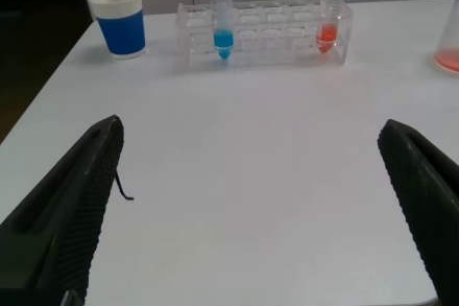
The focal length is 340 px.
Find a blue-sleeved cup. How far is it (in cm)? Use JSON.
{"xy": [126, 21], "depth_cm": 49.5}
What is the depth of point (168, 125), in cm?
40.1
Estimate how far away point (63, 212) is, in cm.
7.7
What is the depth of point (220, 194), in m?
0.319
